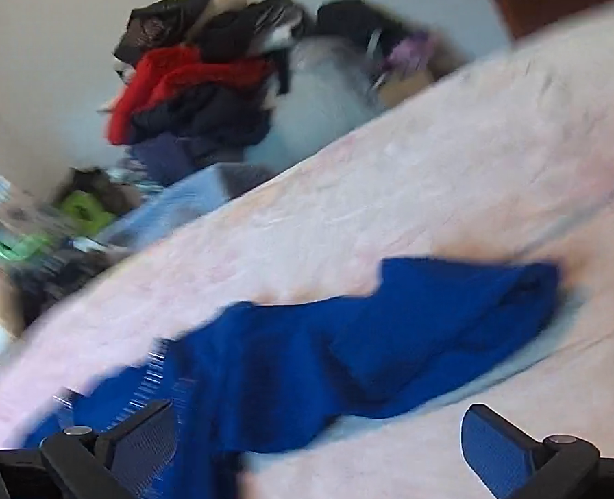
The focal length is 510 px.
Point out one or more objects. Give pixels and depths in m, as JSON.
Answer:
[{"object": "blue sweater", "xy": [362, 350], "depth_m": 0.303}]

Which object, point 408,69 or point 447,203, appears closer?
point 447,203

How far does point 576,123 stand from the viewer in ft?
1.270

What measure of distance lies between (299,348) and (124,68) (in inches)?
81.09

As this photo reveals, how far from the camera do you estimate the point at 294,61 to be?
6.154ft

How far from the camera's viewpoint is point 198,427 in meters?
0.343

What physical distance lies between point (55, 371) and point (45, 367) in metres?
0.050

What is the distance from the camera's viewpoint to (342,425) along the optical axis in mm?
288

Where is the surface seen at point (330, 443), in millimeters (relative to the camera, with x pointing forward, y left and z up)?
(282, -13, -112)

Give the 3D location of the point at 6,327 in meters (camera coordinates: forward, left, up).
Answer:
(0.856, 0.580, -0.140)

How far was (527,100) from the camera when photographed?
18.61 inches

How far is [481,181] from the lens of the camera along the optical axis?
0.408m

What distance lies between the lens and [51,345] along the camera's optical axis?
73.5 centimetres

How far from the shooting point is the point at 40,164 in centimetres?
288.4

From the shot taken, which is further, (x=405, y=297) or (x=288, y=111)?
(x=288, y=111)

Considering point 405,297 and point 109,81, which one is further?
point 109,81

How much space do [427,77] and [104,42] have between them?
1.652 m

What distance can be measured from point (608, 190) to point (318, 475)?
263mm
